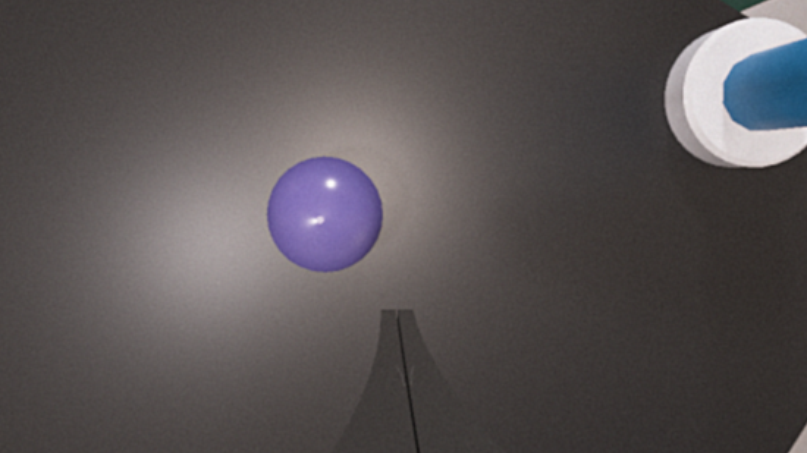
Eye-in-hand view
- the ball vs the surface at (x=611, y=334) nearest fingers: The ball
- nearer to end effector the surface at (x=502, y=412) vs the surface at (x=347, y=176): The surface at (x=347, y=176)
